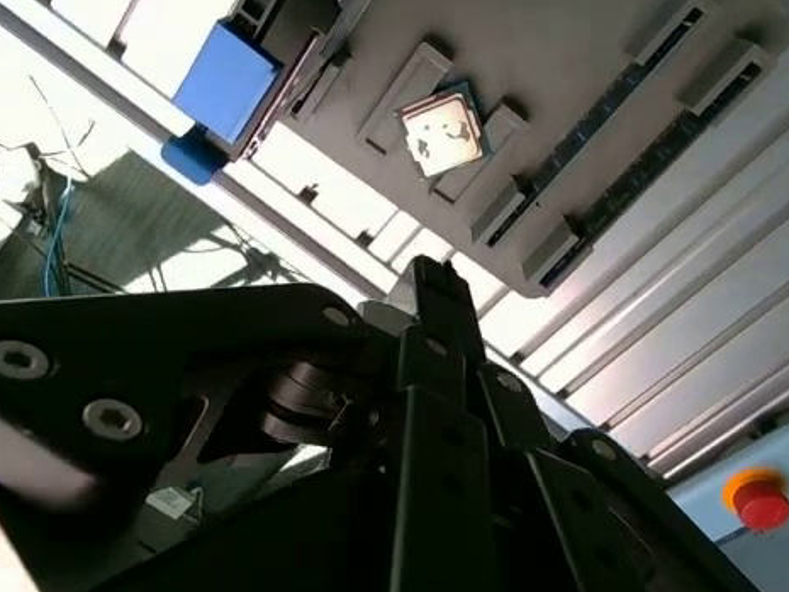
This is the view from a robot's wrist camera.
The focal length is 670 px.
depth of the processor chip at <443, 131>
No need to be exact. Write numbers in words. Thirty-three centimetres.
Looking at the processor chip at <443, 131>, how wide is it? No need to be exact. Write numbers in words. Four centimetres.
